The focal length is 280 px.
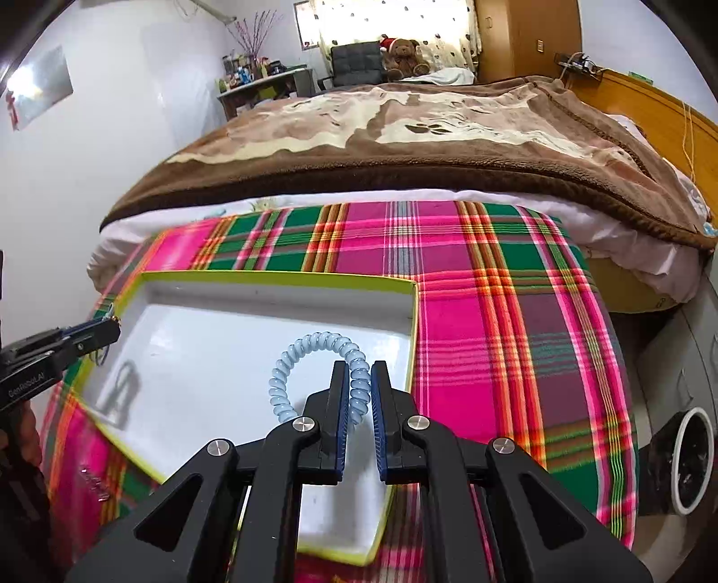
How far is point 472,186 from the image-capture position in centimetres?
34.8

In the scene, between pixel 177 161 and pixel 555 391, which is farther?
pixel 177 161

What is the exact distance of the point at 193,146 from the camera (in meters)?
0.737

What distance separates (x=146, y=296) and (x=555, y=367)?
1.204 ft

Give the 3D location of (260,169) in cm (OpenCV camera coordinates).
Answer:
(-17.4, -23.6, 43.4)

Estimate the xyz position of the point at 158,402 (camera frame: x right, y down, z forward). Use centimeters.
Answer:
(-15.3, 7.8, 16.1)

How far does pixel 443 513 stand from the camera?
1.67 inches

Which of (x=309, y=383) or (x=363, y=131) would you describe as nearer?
(x=309, y=383)

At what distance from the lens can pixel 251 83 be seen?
161.6cm

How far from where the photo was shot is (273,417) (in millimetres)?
149

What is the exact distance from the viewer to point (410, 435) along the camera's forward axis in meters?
0.071

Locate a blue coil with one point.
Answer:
(310, 345)

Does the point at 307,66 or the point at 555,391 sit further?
the point at 307,66

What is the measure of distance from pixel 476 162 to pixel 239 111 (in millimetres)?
2356

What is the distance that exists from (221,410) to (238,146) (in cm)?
79.8

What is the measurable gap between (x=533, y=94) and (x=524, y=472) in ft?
5.133

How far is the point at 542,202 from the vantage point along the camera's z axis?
323 millimetres

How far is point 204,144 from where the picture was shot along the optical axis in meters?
0.738
